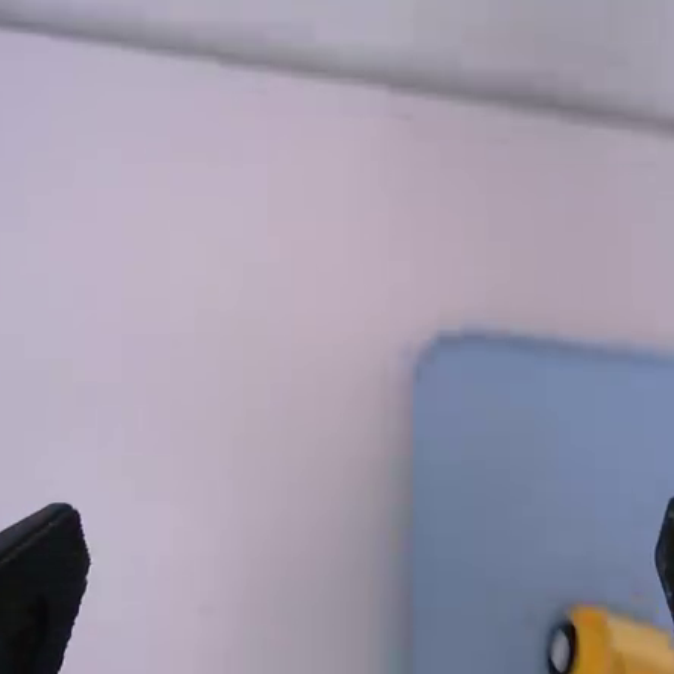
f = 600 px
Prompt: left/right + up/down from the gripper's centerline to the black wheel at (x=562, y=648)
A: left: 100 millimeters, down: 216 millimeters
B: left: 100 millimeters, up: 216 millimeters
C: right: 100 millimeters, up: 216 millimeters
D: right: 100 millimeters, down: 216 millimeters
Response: D

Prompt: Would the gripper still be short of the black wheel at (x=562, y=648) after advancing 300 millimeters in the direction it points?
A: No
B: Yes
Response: A

